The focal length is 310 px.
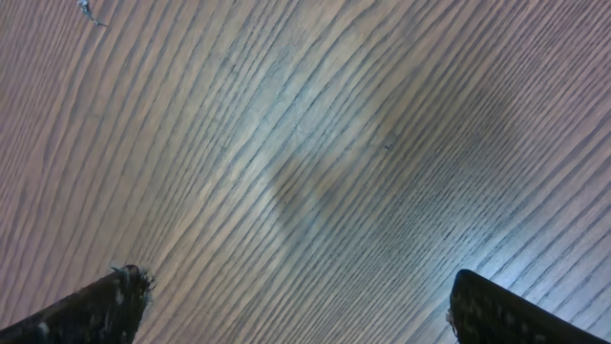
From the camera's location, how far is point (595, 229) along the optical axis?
0.174 metres

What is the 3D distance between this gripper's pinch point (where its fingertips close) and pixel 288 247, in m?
0.113

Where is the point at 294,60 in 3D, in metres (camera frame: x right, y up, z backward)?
(-0.005, 0.066, -0.186)

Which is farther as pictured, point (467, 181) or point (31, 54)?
point (31, 54)

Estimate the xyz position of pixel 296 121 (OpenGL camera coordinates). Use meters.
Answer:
(-0.004, 0.030, -0.192)

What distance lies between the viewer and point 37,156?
8.98 inches

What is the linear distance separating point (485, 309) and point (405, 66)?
0.451 ft

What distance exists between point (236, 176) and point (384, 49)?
120 millimetres

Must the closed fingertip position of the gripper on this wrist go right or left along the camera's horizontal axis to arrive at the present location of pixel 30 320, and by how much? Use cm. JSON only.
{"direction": "left", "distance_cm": 5.5}

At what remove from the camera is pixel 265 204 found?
0.204 m

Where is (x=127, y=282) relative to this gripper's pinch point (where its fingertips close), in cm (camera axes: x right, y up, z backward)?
(-4.7, 0.5, 1.3)

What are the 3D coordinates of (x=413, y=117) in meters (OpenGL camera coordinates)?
(0.065, 0.031, -0.180)

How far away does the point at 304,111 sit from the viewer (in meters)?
0.190

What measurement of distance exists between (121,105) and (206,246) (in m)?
0.112

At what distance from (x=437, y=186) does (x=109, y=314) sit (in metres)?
0.170

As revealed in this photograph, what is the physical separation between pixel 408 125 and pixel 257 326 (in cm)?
17.1

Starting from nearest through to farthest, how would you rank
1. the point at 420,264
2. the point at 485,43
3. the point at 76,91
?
the point at 485,43 → the point at 420,264 → the point at 76,91

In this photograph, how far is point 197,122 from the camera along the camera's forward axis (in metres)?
0.203

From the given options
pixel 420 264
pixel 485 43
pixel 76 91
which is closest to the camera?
pixel 485 43

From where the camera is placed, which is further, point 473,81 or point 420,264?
point 420,264

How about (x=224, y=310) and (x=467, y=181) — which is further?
(x=224, y=310)

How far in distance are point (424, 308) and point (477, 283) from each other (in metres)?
0.132

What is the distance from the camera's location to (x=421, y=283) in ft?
0.640

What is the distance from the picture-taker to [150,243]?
0.733 feet

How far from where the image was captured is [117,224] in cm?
22.6

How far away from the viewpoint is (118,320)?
0.256ft

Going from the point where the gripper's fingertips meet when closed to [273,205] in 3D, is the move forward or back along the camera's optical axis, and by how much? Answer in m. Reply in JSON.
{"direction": "forward", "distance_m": 0.108}
